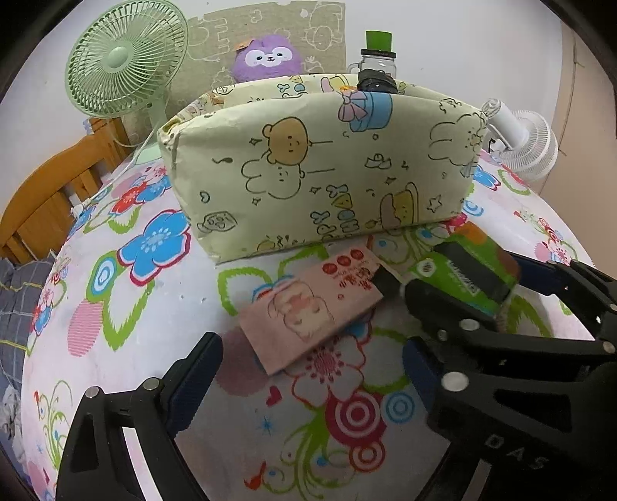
How much is the distance from the spot at (232, 294) to the pink tissue pack at (308, 308)? -> approx. 2 inches
Checking: how far is the pink tissue pack at (308, 308) from my camera right now? -> approx. 5 inches
Is the spot at (246, 220) less than 3 inches away from where the picture was taken? -> nope
